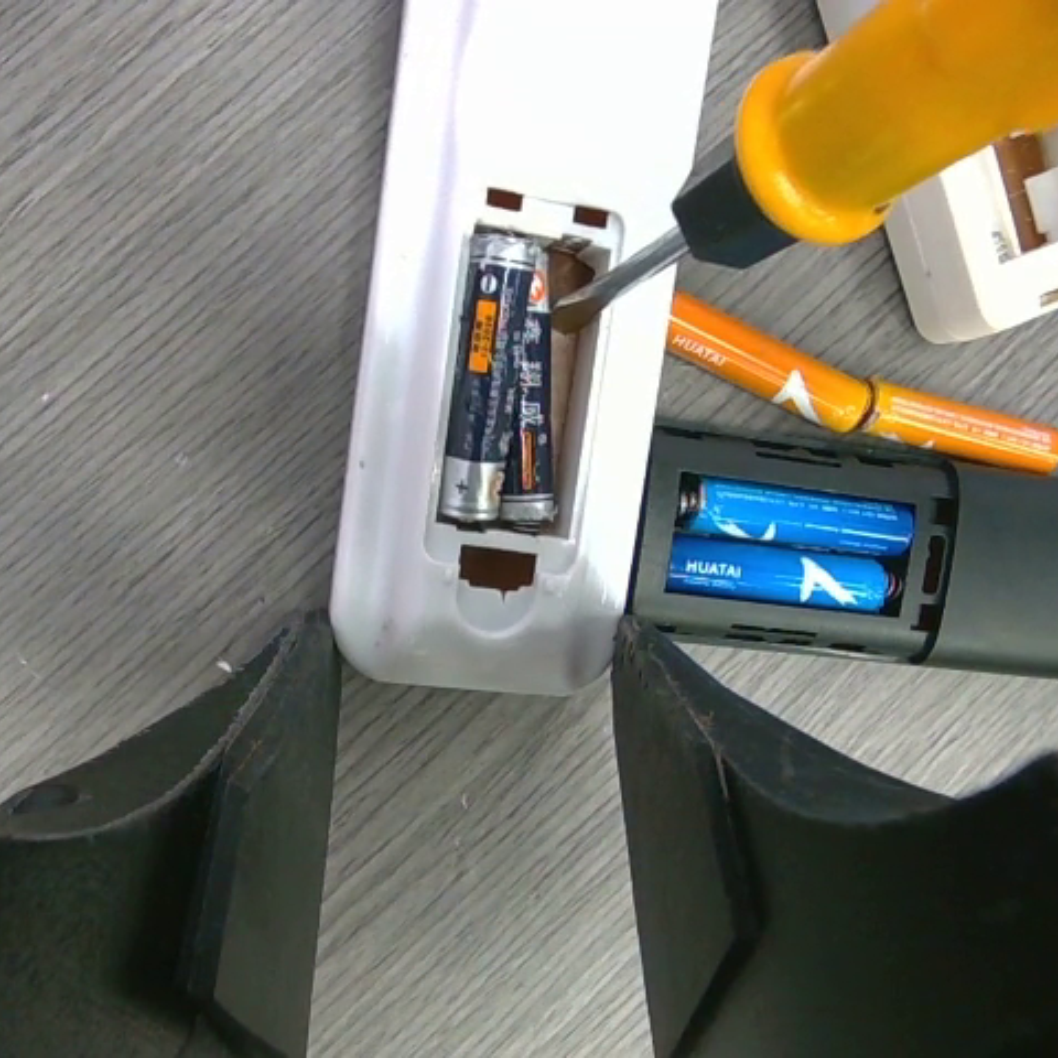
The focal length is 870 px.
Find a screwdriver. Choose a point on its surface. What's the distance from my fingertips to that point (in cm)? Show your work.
Where the fingertips would meet: at (478, 640), depth ~ 14.9 cm
Screwdriver: at (845, 122), depth ~ 7.4 cm
Ahead = object depth - fingertip depth = 7.4 - 14.9 = -7.5 cm
Right of the fingertips ~ 3.3 cm
Down from the fingertips ~ -5.4 cm
Total distance = sqrt(ahead**2 + right**2 + down**2) = sqrt((-7.5)**2 + 3.3**2 + (-5.4)**2) = 9.8 cm
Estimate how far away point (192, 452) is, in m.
0.146
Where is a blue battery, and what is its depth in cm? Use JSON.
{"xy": [713, 505], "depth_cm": 15.1}
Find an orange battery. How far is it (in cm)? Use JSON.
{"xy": [719, 342], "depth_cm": 15.2}
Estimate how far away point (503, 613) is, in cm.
13.8
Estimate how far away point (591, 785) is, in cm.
16.4
